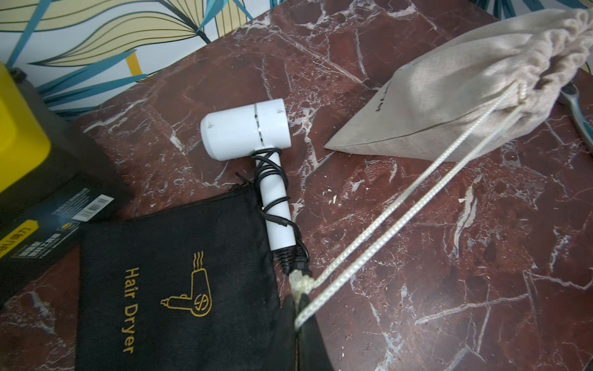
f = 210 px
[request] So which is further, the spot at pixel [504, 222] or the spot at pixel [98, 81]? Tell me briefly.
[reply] That would be the spot at pixel [98, 81].
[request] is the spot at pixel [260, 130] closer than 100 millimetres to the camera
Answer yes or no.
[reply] no
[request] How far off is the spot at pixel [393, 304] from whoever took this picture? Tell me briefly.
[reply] Roughly 258 millimetres from the viewpoint.
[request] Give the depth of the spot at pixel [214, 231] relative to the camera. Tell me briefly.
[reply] Around 291 millimetres.
